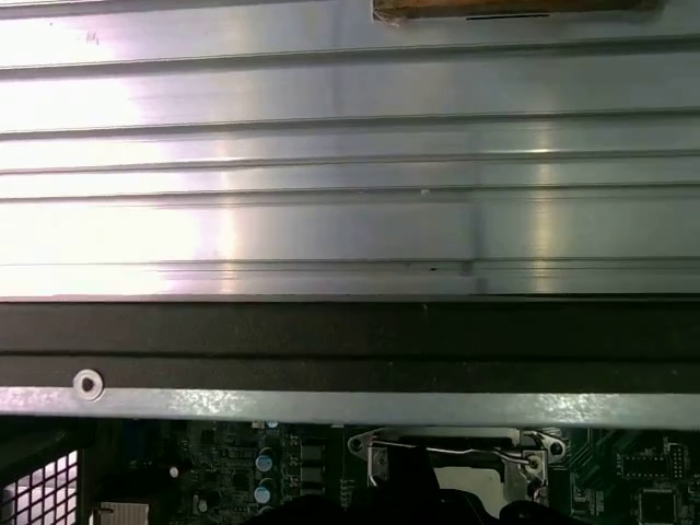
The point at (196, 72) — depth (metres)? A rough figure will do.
0.25 m.
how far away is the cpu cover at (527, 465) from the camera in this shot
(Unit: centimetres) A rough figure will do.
20 cm.
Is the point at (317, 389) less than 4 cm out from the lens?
No.
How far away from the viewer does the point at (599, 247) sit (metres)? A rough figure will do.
0.24 m.
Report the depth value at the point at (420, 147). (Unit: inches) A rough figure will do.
10 in.
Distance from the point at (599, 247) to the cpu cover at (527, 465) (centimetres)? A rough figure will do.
13 cm.
